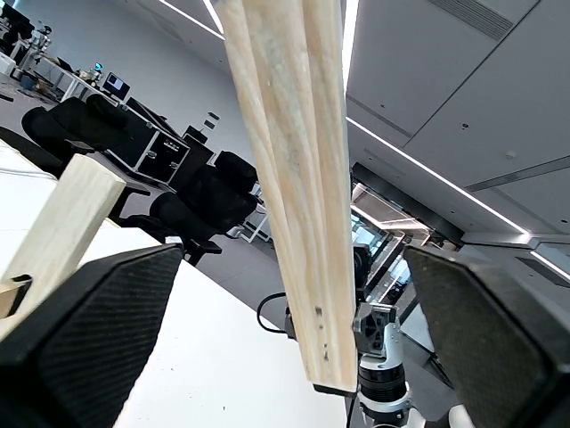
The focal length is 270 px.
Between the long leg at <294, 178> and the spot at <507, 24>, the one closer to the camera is the long leg at <294, 178>.
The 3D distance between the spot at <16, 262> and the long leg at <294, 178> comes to 9.1 inches.
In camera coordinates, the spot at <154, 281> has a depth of 3.1 inches.
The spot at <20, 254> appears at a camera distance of 7.9 inches.
